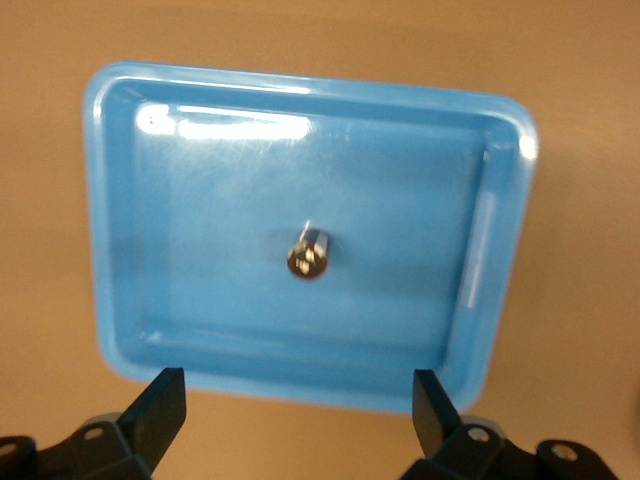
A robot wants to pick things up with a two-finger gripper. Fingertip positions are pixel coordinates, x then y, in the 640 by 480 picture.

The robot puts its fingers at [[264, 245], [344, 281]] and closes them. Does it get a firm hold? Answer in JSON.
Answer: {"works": true}

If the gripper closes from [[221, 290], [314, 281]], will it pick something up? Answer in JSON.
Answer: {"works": false, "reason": "slips"}

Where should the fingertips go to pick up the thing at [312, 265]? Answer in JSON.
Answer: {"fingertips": [[278, 243], [340, 260]]}

